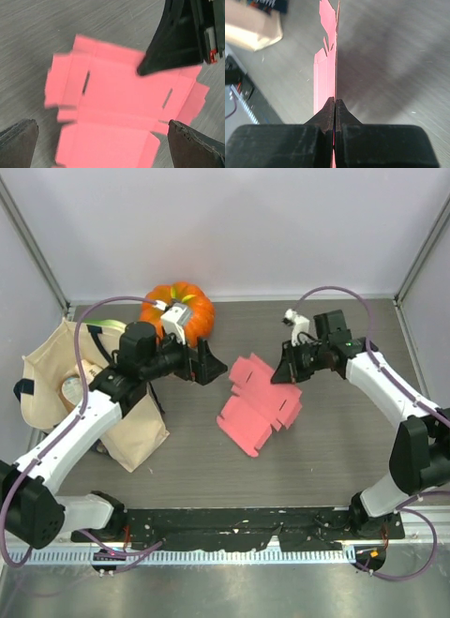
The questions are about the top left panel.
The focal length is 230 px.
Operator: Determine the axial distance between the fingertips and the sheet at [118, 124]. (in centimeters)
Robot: 11.0 cm
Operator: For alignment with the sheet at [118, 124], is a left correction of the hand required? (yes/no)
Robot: no
